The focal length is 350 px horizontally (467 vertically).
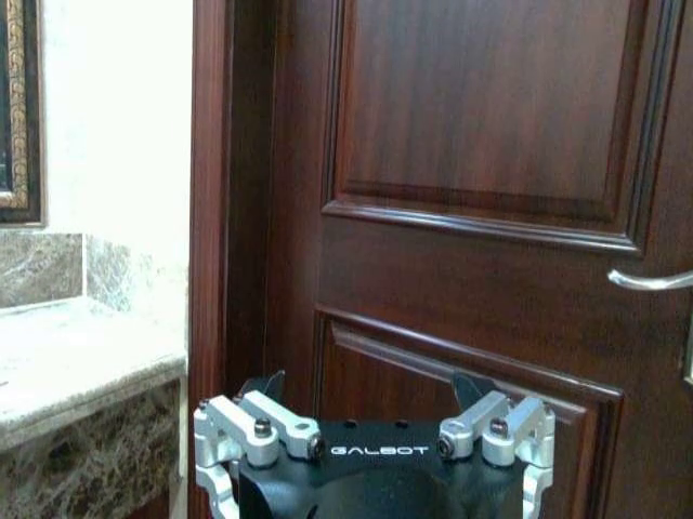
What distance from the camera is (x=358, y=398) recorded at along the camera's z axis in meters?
0.595

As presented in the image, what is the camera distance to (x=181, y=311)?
63.1 centimetres

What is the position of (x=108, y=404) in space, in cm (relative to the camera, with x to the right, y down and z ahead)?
(-35.2, 15.8, 52.0)

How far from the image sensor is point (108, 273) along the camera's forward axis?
2.430 feet

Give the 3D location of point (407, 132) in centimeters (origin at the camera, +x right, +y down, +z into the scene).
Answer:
(9.0, -14.7, 52.9)

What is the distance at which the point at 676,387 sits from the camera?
387 millimetres

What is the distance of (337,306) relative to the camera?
605mm

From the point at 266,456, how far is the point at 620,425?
1.547 feet

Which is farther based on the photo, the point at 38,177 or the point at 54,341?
the point at 38,177

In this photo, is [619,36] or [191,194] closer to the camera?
[619,36]

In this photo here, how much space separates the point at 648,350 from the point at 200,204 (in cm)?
63.3

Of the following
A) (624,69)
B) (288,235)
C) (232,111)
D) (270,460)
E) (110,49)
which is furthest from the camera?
(110,49)

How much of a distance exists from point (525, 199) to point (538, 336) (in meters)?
0.135

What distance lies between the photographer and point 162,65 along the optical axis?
66.1 cm

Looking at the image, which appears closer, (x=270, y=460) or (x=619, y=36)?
(x=270, y=460)

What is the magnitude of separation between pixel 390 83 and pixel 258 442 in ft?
1.643

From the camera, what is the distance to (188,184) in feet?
2.070

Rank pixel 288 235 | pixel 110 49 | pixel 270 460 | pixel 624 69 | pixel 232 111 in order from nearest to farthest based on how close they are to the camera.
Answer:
pixel 270 460, pixel 624 69, pixel 232 111, pixel 288 235, pixel 110 49

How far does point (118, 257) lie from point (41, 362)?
0.744 feet

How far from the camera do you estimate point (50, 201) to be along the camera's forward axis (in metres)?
0.738

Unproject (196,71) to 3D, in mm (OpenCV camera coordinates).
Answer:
(-243, -230, 569)

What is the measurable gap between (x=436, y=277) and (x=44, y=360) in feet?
1.967

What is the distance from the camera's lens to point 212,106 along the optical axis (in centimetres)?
56.3
